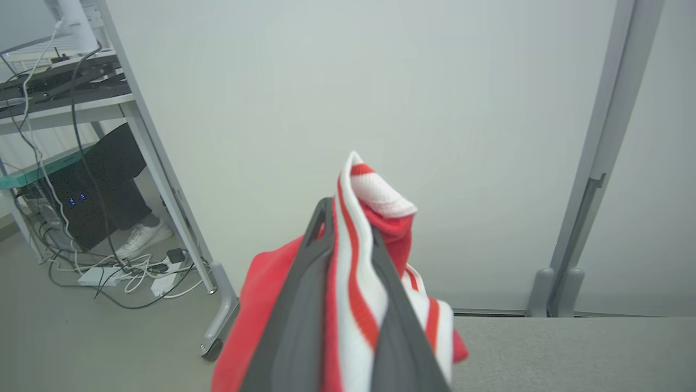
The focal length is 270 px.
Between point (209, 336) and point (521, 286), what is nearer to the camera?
point (521, 286)

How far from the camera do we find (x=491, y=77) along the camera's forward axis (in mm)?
486

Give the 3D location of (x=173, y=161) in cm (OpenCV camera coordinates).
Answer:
(-48.7, -7.6, 73.5)

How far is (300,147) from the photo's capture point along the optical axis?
635 millimetres

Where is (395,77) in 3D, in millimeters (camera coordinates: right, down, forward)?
(94, -218, 520)

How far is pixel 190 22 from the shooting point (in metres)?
0.545

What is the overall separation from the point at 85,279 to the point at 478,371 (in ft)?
5.877

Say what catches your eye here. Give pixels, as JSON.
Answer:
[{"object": "garment", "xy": [355, 277]}]

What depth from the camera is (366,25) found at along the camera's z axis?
1.594 ft

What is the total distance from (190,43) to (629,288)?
1214mm

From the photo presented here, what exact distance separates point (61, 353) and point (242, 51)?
1.386m

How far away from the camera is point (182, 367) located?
0.879 meters

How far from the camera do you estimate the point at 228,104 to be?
2.028ft

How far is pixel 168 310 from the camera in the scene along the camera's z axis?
1.096m

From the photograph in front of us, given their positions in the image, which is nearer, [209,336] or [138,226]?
[209,336]

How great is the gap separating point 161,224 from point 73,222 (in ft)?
1.421

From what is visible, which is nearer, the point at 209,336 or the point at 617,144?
the point at 617,144

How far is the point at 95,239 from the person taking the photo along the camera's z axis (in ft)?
4.647
